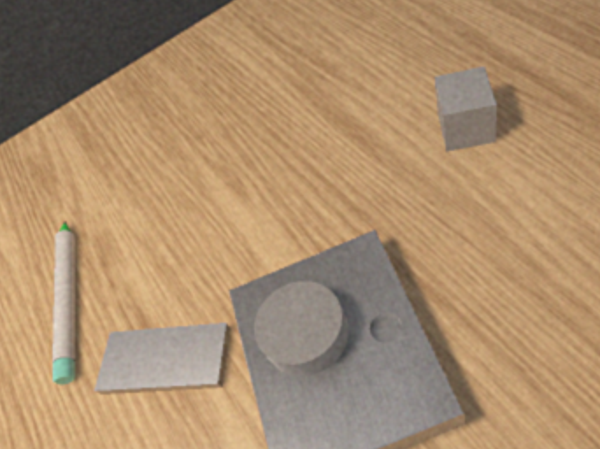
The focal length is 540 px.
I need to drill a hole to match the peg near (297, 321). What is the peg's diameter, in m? 0.037
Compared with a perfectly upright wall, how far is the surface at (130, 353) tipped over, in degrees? 90
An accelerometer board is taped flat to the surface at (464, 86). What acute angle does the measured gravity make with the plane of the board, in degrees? 90
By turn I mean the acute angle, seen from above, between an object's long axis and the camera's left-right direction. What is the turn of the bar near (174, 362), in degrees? 3
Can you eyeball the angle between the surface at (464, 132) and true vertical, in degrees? 0
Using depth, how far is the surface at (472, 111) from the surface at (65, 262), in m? 0.231
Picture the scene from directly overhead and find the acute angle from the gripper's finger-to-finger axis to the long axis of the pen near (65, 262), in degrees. 74
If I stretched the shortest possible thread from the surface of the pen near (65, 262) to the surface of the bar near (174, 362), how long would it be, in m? 0.015
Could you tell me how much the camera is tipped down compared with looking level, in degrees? 50
